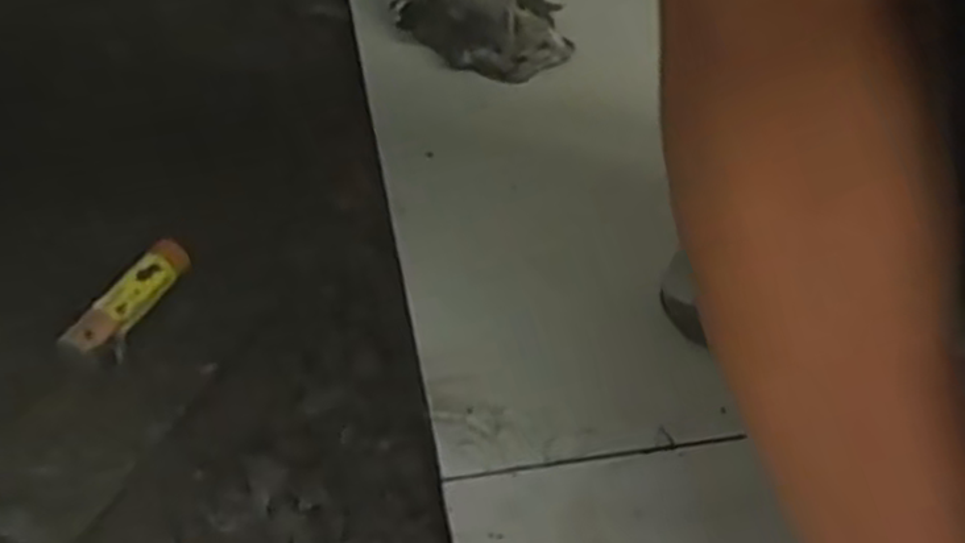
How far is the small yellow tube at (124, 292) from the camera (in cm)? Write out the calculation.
Edges: (183, 247), (80, 353)
True size ≈ 8.8 cm
Size in the image = √((183 − 80)² + (353 − 247)²) = 148 px
Focal length ≈ 920 px
Distance = focal length × true size / size in the image = 920 × 8.8 / 148 = 54.7 cm
